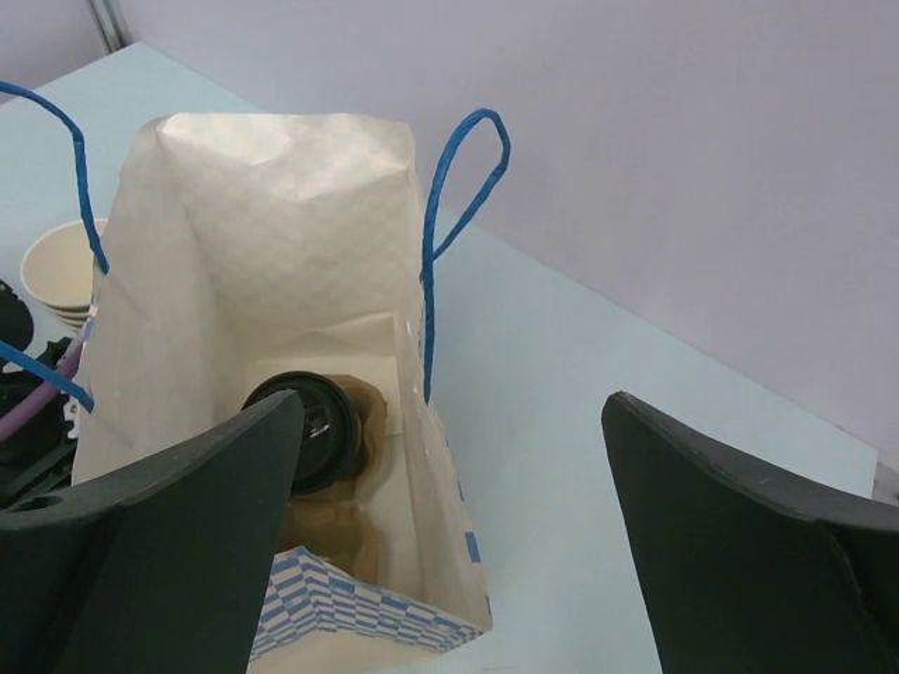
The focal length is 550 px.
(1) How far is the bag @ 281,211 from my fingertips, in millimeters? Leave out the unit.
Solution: 264
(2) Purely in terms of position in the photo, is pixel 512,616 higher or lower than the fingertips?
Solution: lower
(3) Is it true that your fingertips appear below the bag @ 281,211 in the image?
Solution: yes
